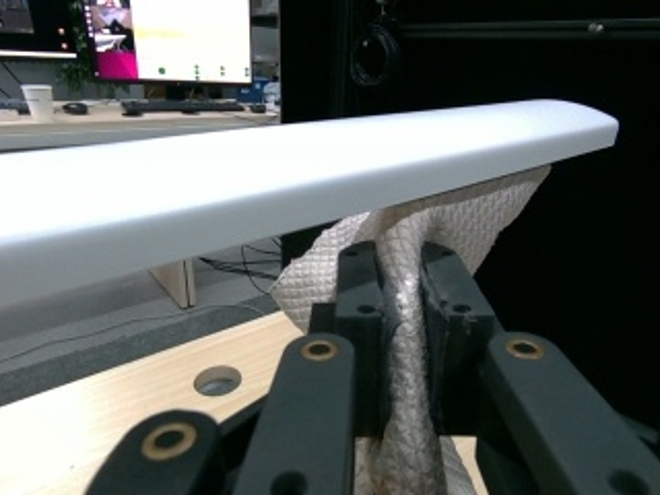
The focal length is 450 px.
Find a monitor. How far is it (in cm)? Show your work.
Location: (163, 42)
Edge pixels: (89, 43), (250, 43)
Size in the image = 250 - 89 = 161 px
True size ≈ 58.6 cm
Depth = focal length × true size / size in the image = 450 × 58.6 / 161 = 163.8 cm
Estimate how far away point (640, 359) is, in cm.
99.4
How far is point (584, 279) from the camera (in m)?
1.044
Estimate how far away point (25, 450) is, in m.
0.381
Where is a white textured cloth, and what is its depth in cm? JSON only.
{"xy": [456, 219], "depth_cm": 11.9}
